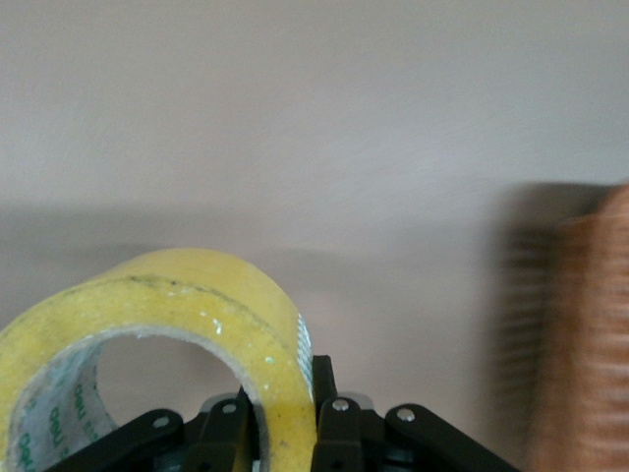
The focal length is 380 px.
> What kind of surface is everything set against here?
It is a plain, smooth, light grey surface with soft shadows on it.
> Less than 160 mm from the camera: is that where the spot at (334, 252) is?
no
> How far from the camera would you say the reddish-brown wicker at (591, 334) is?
around 210 mm
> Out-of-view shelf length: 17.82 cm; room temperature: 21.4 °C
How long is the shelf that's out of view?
The out-of-view shelf is 17.82 cm long.
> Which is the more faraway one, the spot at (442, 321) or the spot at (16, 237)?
the spot at (442, 321)
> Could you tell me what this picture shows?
A black gripper holds a yellow roll of tape over a plain grey surface, with a blurry reddish-brown woven-looking object at the right edge.
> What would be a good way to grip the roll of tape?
Pinch the ring's wall, one finger inside.
